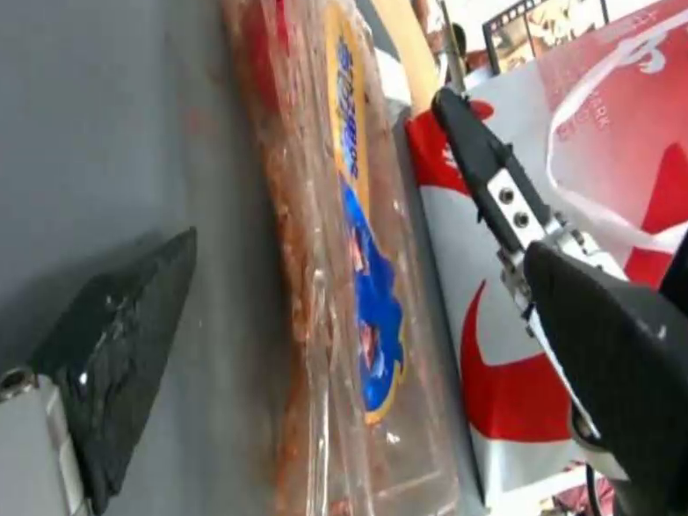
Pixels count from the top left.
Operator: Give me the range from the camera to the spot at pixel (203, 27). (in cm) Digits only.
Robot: 16.2
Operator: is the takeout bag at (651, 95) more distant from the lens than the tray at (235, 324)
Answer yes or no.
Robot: yes
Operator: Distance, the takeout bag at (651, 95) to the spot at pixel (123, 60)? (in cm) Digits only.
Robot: 33.0
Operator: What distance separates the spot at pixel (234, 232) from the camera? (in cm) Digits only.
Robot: 15.0
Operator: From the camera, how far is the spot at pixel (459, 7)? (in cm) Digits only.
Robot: 197.3
